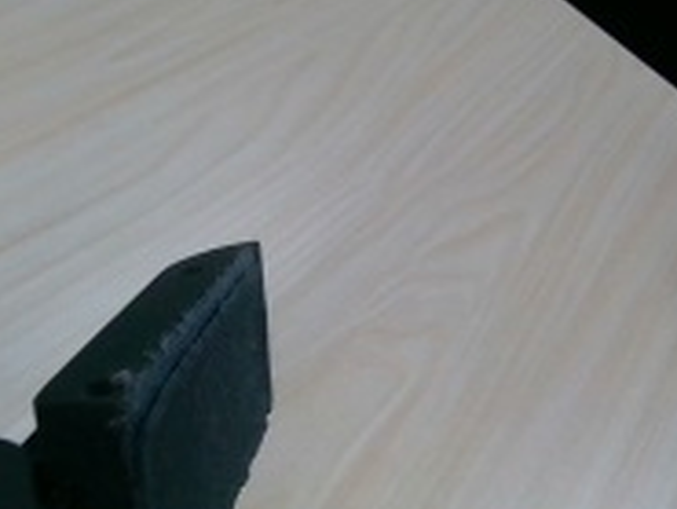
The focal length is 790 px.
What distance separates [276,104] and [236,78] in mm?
23

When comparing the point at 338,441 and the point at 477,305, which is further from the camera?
the point at 477,305

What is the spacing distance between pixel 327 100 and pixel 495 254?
0.387ft

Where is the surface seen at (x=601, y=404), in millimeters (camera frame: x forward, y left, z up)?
(351, -121, -69)

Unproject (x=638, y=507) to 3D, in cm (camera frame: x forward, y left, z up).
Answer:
(32.3, -12.8, -10.8)

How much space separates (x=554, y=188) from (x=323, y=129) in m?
0.133

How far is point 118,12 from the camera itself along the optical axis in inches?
15.88

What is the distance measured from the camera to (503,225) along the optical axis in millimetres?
401

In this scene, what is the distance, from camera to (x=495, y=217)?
0.402m

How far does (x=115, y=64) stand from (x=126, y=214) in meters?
0.088

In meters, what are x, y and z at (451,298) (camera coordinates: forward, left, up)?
(0.360, -0.053, -0.020)

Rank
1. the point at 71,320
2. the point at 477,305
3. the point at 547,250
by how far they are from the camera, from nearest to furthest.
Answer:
the point at 71,320 < the point at 477,305 < the point at 547,250

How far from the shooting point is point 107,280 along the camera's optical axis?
0.313 meters

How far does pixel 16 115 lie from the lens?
0.346 meters

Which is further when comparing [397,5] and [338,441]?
[397,5]

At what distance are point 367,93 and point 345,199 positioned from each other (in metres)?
0.081

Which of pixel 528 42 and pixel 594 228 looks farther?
pixel 528 42

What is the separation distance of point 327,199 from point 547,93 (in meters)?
0.192

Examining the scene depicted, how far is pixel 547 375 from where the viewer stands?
350 millimetres

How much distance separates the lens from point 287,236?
1.155ft

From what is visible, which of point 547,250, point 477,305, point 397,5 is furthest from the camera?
point 397,5

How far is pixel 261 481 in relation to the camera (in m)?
0.284

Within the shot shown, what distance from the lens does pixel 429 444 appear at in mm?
311
